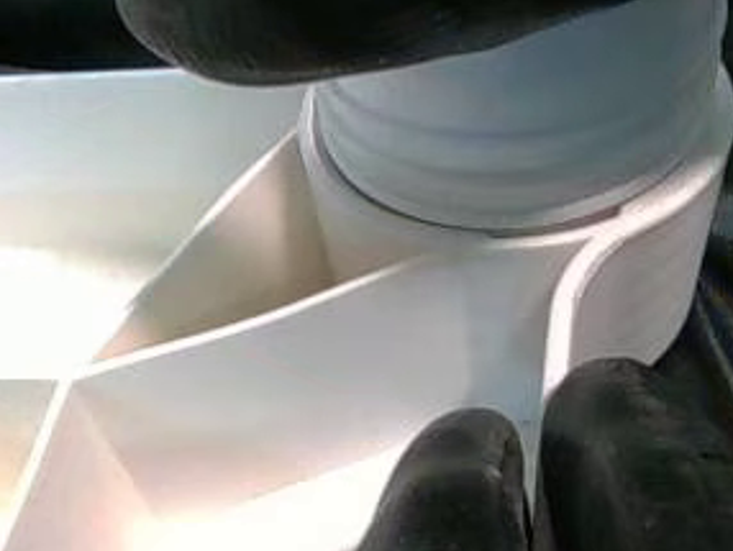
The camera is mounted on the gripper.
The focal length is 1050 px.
- Work out how far the spot at (552, 331) is from the threaded corner socket at (511, 139).
(A) 44 millimeters (B) 11 millimeters (C) 22 millimeters
- C
- What is the direct line distance between the spot at (34, 436) and the spot at (416, 119)?
(A) 34 millimeters (B) 63 millimeters
- B
- What depth does the camera see the threaded corner socket at (511, 139) at?
(A) 117 millimeters (B) 256 millimeters (C) 558 millimeters (D) 1217 millimeters
- A
- Which of the spot at (34, 436) and the spot at (126, 170) is the camera farther from?
(A) the spot at (126, 170) (B) the spot at (34, 436)
- A
